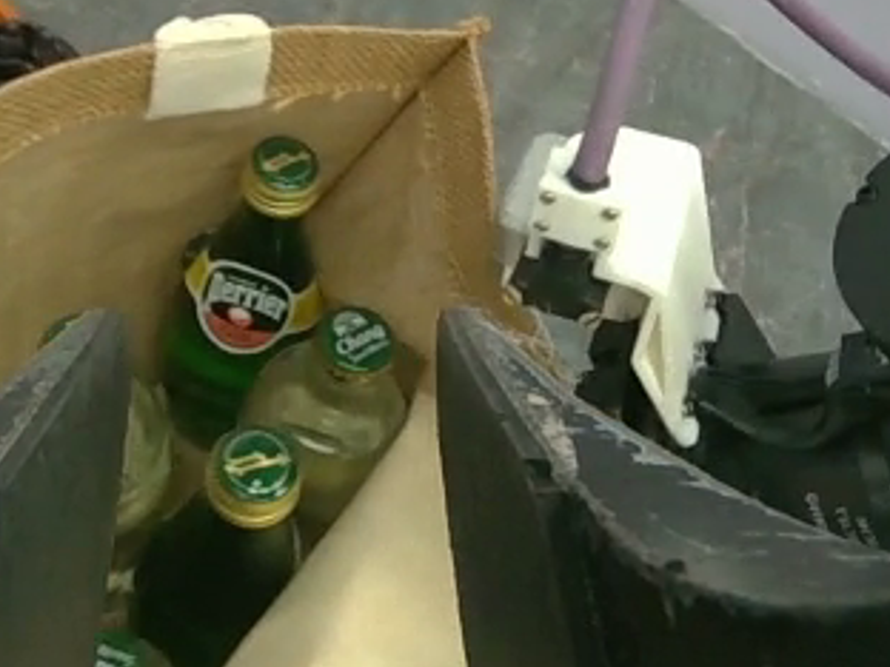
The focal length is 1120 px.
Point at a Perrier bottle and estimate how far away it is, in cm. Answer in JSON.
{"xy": [249, 297], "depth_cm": 42.8}
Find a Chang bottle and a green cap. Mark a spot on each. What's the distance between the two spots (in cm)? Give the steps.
Chang bottle: at (223, 560), depth: about 34.9 cm
Green cap: at (355, 340), depth: about 37.9 cm
Gap in the image plane: about 7.8 cm
Depth gap = 37.9 - 34.9 = 3.0 cm
Total distance = sqrt(gap in the image plane^2 + depth gap^2) = sqrt(7.8^2 + 3.0^2) = 8.4 cm
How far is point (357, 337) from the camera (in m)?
0.380
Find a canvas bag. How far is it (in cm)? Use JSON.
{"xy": [58, 198], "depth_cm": 36.5}
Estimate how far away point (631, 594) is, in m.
0.062
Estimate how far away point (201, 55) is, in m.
0.335
